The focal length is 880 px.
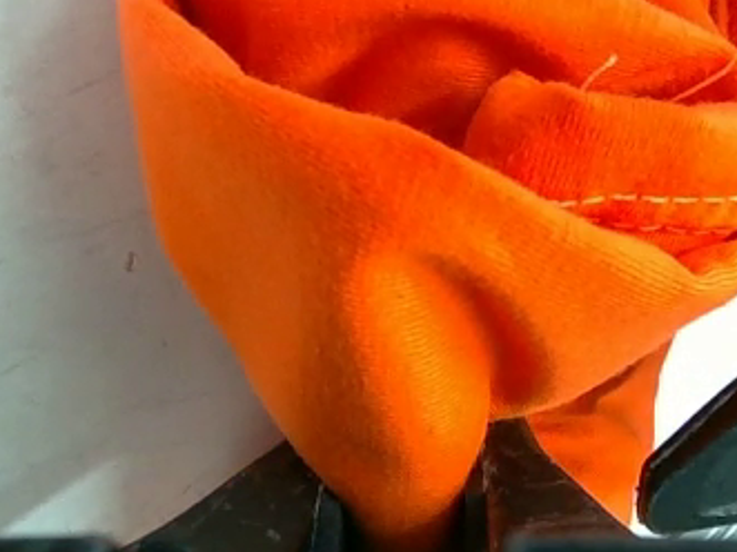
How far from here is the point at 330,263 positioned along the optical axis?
0.082 meters

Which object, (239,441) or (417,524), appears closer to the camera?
(417,524)

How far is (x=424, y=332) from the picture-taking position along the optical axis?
0.273ft

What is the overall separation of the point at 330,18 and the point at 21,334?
0.070 metres

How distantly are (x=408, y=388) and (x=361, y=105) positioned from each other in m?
0.033

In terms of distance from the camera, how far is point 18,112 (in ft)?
0.393

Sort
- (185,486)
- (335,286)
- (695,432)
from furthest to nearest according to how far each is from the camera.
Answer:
(185,486), (695,432), (335,286)

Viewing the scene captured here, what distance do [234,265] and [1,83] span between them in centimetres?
4.8

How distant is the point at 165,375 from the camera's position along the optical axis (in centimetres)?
15.1

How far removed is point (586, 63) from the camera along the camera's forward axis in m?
0.090

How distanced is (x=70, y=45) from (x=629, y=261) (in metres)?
0.080

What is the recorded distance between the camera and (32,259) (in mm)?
128

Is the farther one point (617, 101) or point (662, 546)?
point (617, 101)

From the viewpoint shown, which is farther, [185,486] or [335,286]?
[185,486]

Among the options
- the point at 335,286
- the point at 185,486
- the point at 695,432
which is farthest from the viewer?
the point at 185,486

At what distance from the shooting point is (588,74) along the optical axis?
3.58 inches

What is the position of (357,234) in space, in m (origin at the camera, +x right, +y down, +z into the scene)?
(-0.001, -0.004, 0.081)

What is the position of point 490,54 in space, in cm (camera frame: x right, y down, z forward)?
(1.3, -2.3, 9.2)

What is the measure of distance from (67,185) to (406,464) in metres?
0.069

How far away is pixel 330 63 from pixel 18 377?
0.072m

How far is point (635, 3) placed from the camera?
3.51 inches

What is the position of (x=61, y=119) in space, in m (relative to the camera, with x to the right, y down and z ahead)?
(-0.041, -0.021, 0.124)

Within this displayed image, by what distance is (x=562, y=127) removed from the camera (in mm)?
85
